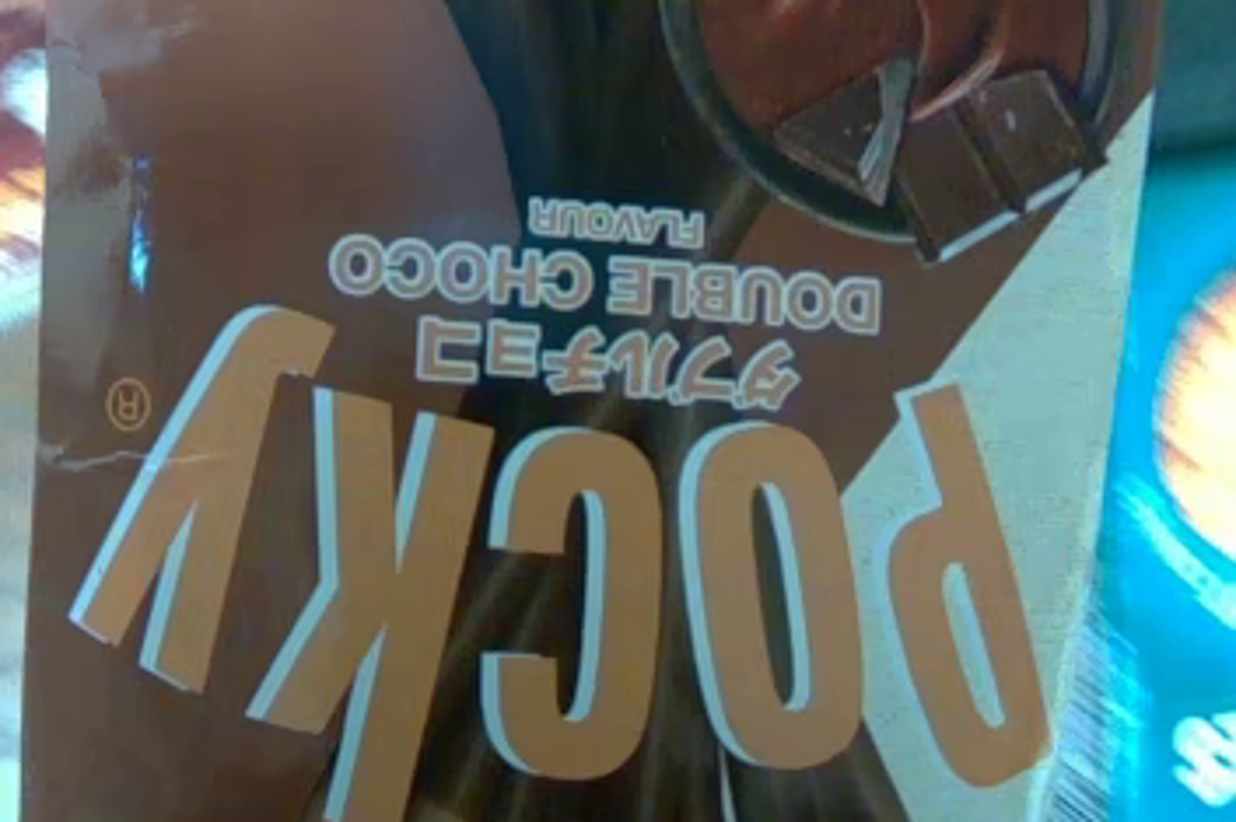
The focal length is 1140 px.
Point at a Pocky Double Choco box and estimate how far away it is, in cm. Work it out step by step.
Location: (600, 183)
Opposite edges: (41, 493), (1099, 509)
Size in pixels = √((1099 - 41)² + (509 - 493)²) = 1058 px
Real size ≈ 6.7 cm
Depth = focal length × real size / size in pixels = 1140 × 6.7 / 1058 = 7.2 cm
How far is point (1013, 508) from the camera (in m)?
0.073
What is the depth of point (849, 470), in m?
0.072
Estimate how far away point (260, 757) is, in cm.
7.0
